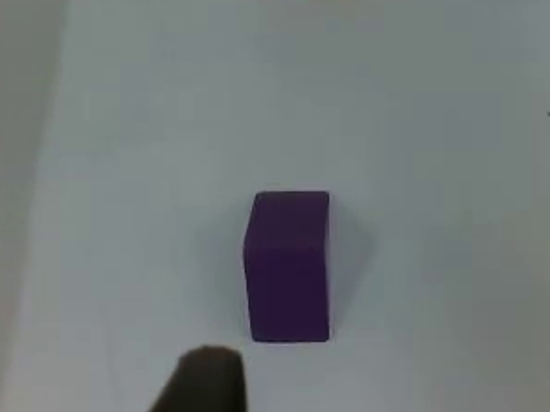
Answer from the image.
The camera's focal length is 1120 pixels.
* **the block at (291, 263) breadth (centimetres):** 2.8
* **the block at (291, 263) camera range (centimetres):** 38.7
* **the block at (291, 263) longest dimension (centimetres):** 5.8
